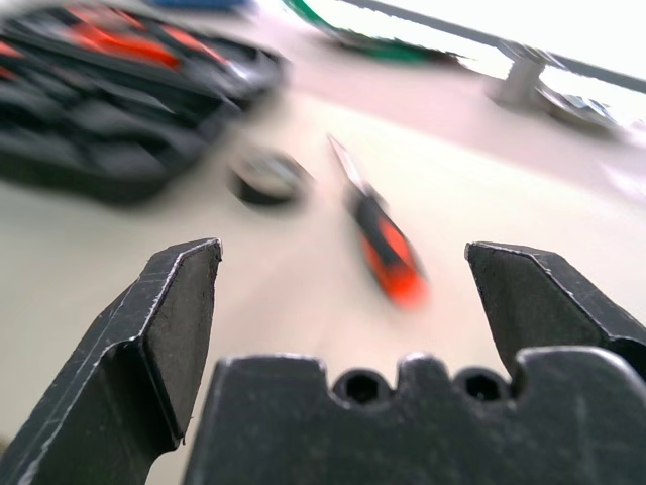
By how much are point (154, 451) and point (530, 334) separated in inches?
2.78

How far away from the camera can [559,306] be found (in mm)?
68

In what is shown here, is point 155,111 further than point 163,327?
Yes

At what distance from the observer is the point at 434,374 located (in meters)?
0.052

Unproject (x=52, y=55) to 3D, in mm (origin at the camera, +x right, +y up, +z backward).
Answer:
(-209, 148, -314)

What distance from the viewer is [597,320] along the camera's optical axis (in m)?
0.061

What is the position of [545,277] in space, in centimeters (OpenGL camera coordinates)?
(4.1, -0.7, -7.2)

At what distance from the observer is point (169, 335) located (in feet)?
0.217

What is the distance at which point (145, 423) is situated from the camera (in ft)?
0.206

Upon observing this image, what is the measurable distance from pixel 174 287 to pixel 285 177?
0.701 ft

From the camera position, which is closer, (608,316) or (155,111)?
(608,316)

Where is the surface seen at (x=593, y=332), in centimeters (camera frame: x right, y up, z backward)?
(4.3, -1.4, -6.1)

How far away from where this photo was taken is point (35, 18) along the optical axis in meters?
0.382

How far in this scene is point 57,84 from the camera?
0.296 meters

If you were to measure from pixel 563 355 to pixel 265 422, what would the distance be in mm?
40

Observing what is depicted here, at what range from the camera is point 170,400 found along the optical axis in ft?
0.208

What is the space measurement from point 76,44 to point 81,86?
5.2cm

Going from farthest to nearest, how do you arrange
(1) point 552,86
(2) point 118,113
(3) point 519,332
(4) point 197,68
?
(1) point 552,86 → (4) point 197,68 → (2) point 118,113 → (3) point 519,332

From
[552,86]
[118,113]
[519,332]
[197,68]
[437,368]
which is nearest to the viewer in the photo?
[437,368]

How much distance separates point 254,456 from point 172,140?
0.836 ft

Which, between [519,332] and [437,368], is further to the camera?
[519,332]

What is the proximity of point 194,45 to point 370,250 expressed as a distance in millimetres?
304

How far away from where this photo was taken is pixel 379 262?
225 millimetres
